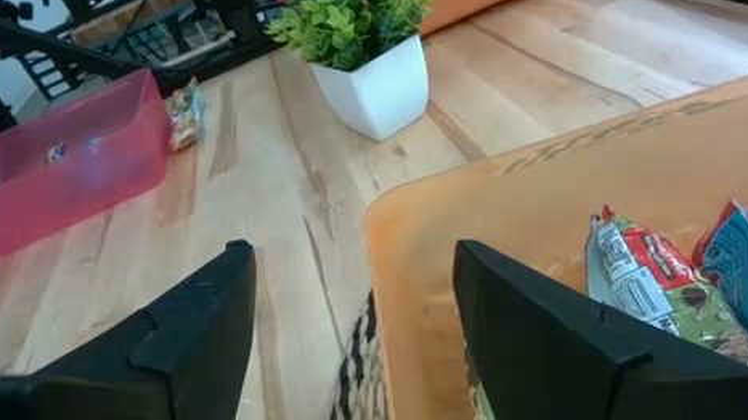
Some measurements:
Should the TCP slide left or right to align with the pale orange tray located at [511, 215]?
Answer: Should be right.
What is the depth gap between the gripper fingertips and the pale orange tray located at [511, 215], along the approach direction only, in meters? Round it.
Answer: About 0.12 meters, forward only.
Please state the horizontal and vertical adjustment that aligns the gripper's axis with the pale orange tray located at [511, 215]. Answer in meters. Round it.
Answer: Move the gripper 0.08 meters to the right and 0.04 meters down.
